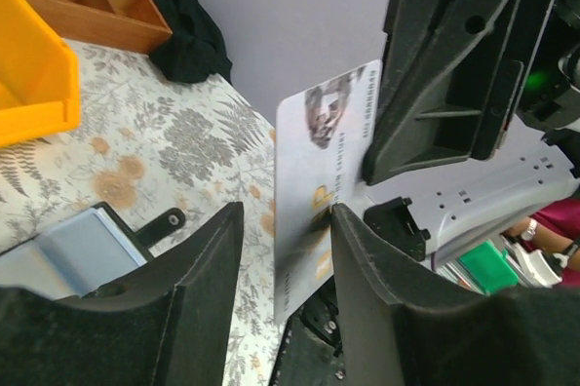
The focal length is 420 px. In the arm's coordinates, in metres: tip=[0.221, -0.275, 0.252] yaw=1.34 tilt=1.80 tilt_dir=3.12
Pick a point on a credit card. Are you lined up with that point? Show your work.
Credit card: pixel (325, 162)
Spot straight below the gripper: (287, 209)
Error right in the image ≈ -0.006 m (as if seen from straight overhead; perspective puts the point's pixel right of the landing spot)
Error up in the image ≈ -0.004 m
Image right, in the arm's axes = (cos(yaw), sin(yaw)) = (cos(1.34), sin(1.34)) = (0.229, 0.973)
Image up, in the arm's axes = (-sin(yaw), cos(yaw)) = (-0.973, 0.229)
Move = error right × image right + error up × image up = -0.006 × (0.229, 0.973) + (-0.004) × (-0.973, 0.229) = (0.003, -0.007) m
Goal = tip + move = (0.221, -0.275) + (0.003, -0.007) = (0.224, -0.282) m
Length of the move = √(0.003² + (-0.007)²) = 0.008 m
Lined up (within 0.02 m)? 0.008 < 0.02, so yes
